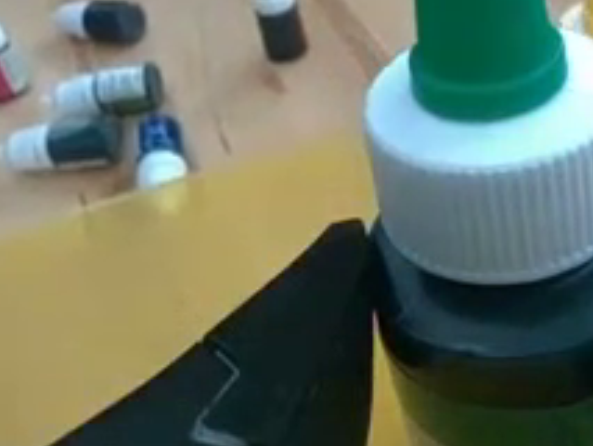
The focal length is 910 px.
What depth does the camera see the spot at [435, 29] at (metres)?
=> approx. 0.08 m
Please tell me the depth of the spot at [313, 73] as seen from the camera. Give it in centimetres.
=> approx. 38 cm
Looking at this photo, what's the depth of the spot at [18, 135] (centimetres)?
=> approx. 36 cm
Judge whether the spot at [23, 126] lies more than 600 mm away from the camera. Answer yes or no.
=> no
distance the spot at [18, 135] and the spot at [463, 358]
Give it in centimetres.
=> approx. 30 cm
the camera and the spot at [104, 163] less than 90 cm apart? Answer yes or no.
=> yes
